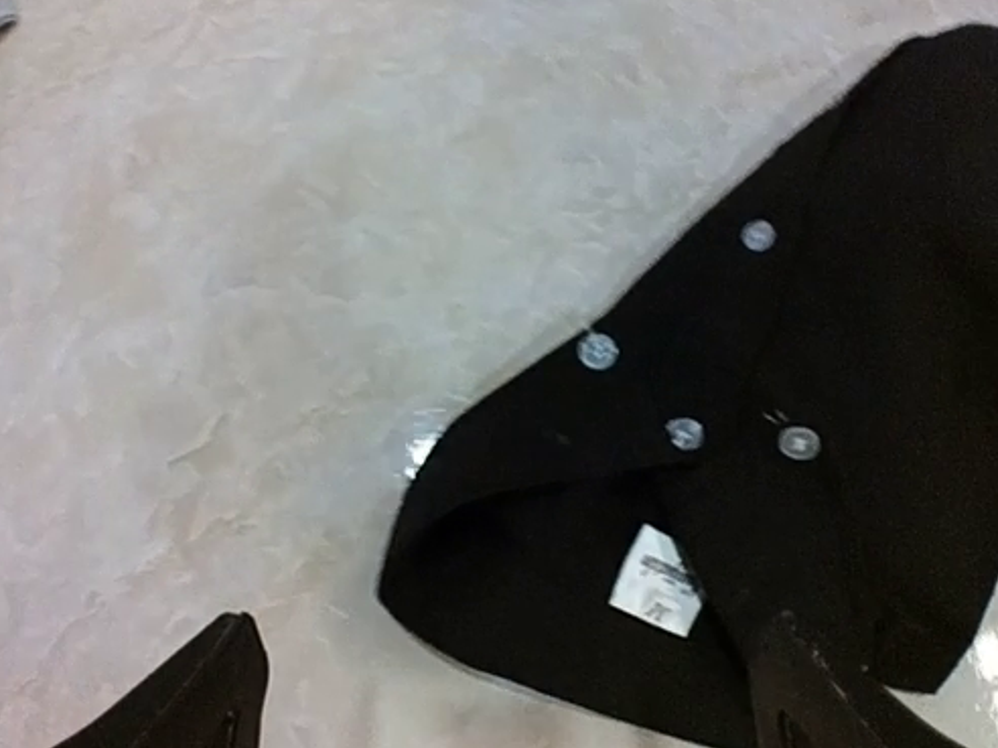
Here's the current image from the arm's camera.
From the viewpoint of someone looking out from the camera, is the black cloth at (946, 313) on their right or left?
A. right
B. left
A
If each half of the frame held a separate inventory, which half's inventory, right or left, would be missing the black cloth at (946, 313)?
A. right
B. left
B
To extend this photo's scene beyond the label at (654, 588), continuing away from the gripper, should I add canvas on the left or right edge?
A. right
B. left
A
Nudging the label at (654, 588) sideways with fingers on its left side in the camera's view: toward the gripper or away from the gripper?
A. toward the gripper
B. away from the gripper
B
